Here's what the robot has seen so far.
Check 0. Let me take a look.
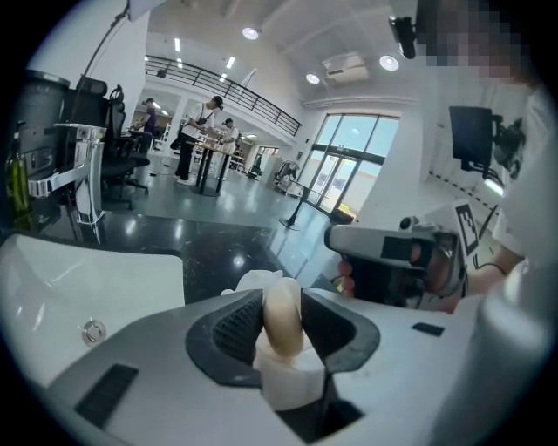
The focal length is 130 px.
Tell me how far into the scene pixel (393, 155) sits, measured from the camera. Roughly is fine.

9 ft

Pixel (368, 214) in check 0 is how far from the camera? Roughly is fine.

11 ft

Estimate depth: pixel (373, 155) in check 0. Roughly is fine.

11 ft

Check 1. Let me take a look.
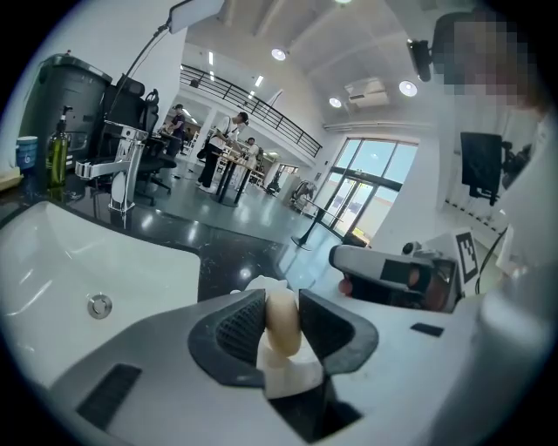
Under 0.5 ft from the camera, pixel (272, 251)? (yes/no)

no

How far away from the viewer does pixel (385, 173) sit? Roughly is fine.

12 ft

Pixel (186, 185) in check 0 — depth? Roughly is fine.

6 ft

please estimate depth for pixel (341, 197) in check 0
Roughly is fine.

14 ft

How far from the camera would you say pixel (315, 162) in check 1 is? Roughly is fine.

20 ft

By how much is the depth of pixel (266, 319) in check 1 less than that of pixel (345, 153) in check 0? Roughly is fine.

13 ft

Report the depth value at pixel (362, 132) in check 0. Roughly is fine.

12 ft

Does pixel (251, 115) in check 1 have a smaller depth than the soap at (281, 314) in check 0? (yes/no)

no

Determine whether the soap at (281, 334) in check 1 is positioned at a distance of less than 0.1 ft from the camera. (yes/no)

no

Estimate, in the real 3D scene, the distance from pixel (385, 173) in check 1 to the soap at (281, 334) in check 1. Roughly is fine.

17 ft

